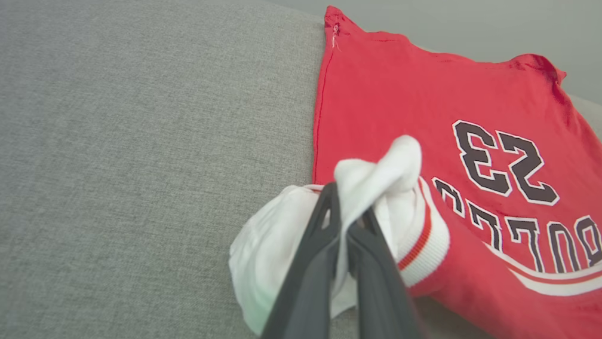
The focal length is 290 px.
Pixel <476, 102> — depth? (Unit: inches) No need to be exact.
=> 11 inches
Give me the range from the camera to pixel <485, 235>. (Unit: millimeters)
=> 186 millimeters
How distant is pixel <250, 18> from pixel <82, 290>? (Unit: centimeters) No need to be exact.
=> 28 centimeters
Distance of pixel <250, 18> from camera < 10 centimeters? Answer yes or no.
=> no
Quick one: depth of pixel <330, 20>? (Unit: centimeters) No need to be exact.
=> 33 centimeters
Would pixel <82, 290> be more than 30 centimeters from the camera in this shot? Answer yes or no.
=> no
